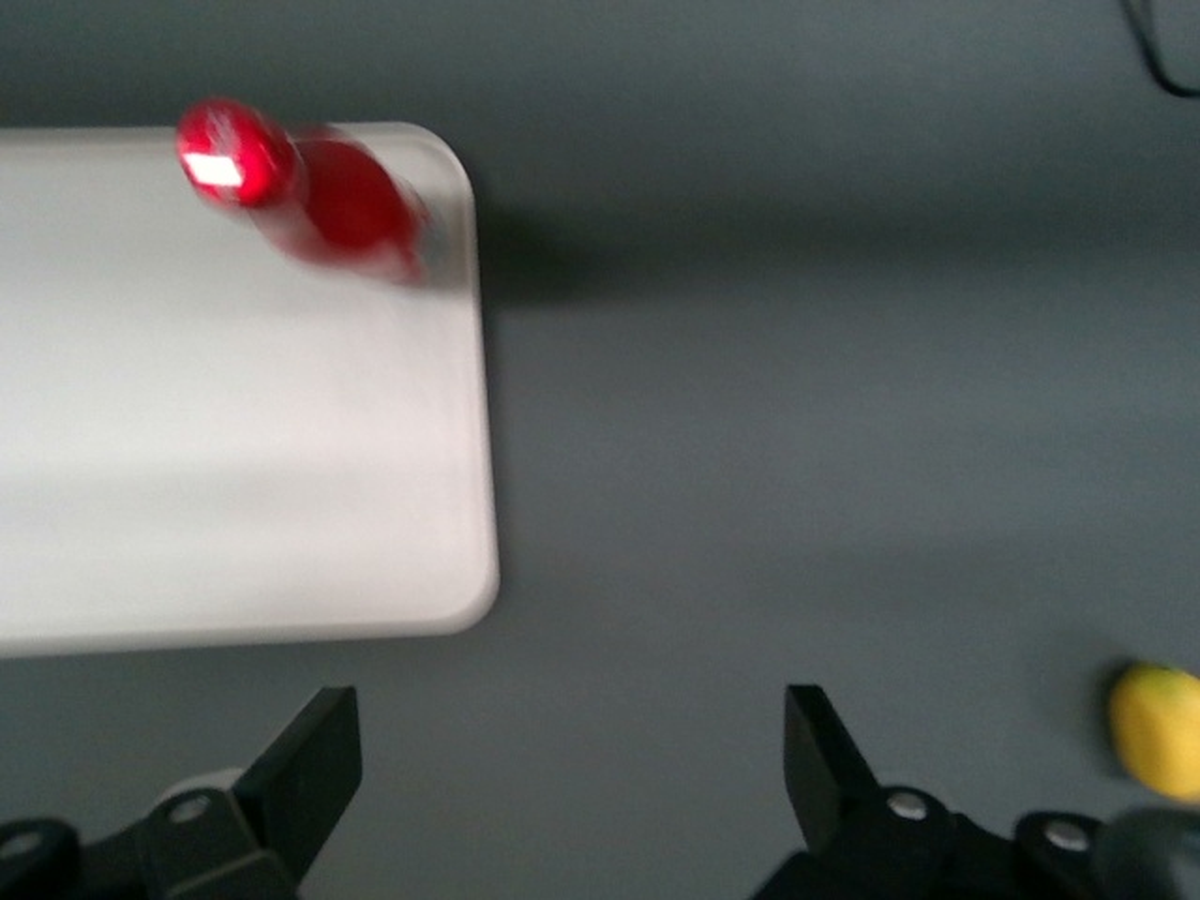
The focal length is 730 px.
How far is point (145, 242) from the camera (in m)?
0.365
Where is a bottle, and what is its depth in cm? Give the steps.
Position in the image: (314, 192)
Edges: (287, 253), (321, 128)
Apparent size = sqrt((321 - 287)^2 + (253 - 128)^2) = 130 px
Actual size ≈ 4.5 cm
Distance from the camera = focal length * actual size / apparent size = 730 * 4.5 / 130 = 25.3 cm
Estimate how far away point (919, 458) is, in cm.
40.8
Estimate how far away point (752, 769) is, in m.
0.435
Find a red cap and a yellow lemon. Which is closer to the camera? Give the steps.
Red cap: at (239, 158), depth ≈ 20.4 cm
Yellow lemon: at (1155, 698), depth ≈ 40.6 cm
Compare the depths: 20.4 < 40.6
Answer: red cap
